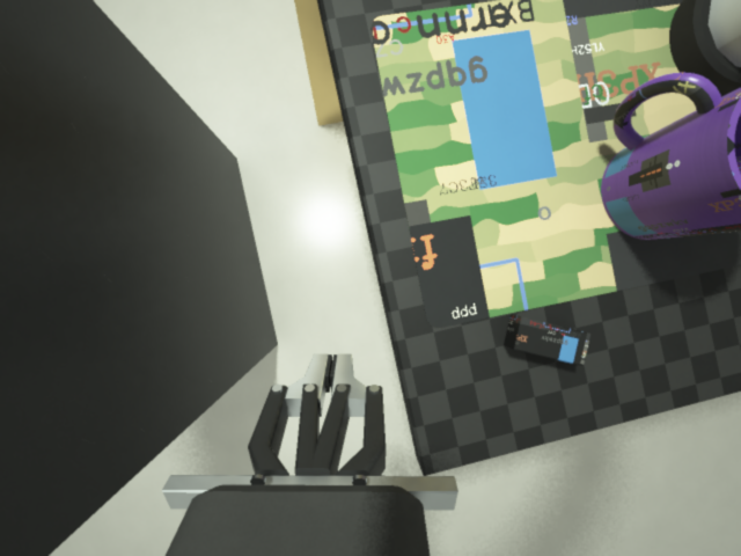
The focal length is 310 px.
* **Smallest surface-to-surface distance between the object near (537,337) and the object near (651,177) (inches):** 3.3
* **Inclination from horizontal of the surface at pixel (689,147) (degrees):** 89
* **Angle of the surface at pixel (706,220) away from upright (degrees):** 2
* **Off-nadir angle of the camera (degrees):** 4
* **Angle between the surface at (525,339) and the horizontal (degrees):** 0
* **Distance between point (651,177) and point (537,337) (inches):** 4.9
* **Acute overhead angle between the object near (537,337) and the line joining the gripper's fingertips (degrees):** 14
